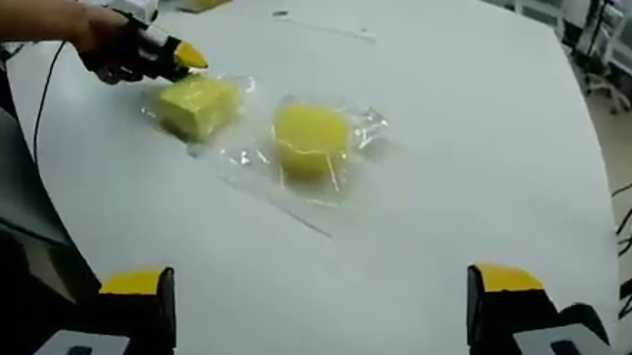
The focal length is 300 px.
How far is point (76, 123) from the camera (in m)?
0.377
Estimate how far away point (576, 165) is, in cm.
30.4
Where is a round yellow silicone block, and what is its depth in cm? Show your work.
Location: (308, 132)
Endpoints: (310, 105), (310, 179)
Size in the image = 179 − 105 = 74 px
Real size ≈ 7.8 cm
Depth = focal length × real size ÷ size in the image = 300 × 7.8 ÷ 74 = 31.6 cm
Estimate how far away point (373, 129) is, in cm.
33.3
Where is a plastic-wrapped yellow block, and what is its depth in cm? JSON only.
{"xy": [197, 106], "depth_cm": 32.8}
